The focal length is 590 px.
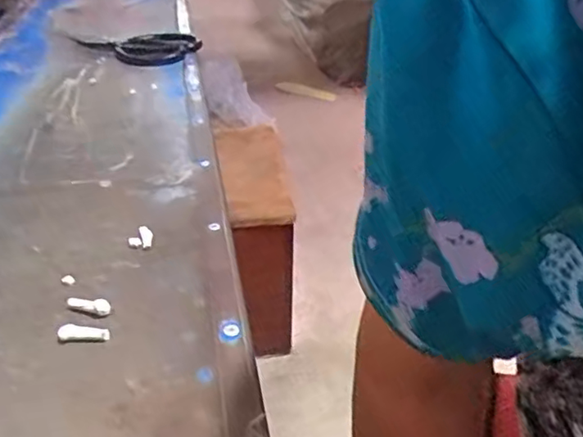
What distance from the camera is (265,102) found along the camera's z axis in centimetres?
251.4

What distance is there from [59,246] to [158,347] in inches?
4.68

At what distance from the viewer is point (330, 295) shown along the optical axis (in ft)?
4.168

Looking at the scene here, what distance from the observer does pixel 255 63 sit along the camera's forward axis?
2.684 metres

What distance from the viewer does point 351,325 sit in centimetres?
119.7

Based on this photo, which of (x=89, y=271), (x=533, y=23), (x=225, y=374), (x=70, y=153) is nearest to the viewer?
(x=533, y=23)

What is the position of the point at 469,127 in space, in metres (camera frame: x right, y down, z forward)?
(0.052, -0.027, 0.170)

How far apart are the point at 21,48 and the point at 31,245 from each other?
0.476 meters

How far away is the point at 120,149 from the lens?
500 mm

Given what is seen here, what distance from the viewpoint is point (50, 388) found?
0.899ft

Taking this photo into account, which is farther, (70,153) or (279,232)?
(279,232)

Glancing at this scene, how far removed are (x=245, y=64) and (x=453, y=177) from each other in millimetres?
2432

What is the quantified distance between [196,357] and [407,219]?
0.432 feet

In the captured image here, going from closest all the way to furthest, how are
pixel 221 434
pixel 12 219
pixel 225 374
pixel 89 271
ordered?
pixel 221 434, pixel 225 374, pixel 89 271, pixel 12 219

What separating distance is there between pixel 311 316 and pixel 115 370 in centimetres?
95.9

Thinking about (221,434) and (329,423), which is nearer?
(221,434)

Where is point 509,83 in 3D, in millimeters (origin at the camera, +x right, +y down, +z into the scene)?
(58, -36, 155)

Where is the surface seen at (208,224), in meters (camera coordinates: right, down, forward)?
(-0.056, 0.004, 0.392)

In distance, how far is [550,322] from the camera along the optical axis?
0.197m

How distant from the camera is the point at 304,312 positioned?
48.47 inches

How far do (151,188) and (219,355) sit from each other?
18.8 cm

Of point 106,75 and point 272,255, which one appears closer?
point 106,75

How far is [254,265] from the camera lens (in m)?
1.009
